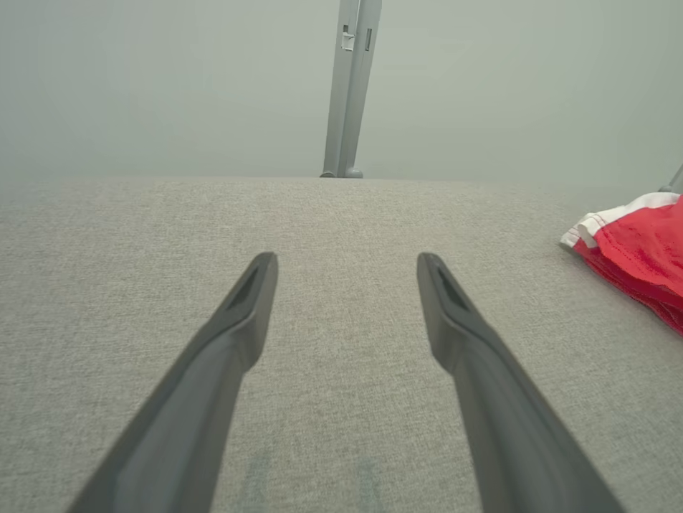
How far does the camera sit from the spot at pixel column 330, row 86?
(A) 1.04 m (B) 3.08 m (C) 0.60 m (D) 1.79 m
=> C
How much more distant from the viewpoint is the spot at pixel column 601, row 165 than the spot at pixel column 44, row 223?
(A) 1.41 m (B) 0.67 m
=> B
Which one is closer up, the spot at pixel column 287, row 134 or the spot at pixel column 666, row 283?
(A) the spot at pixel column 287, row 134 (B) the spot at pixel column 666, row 283
=> B
Tell which is farther away: the spot at pixel column 619, row 201 or the spot at pixel column 400, row 319.
(A) the spot at pixel column 400, row 319 (B) the spot at pixel column 619, row 201
=> B
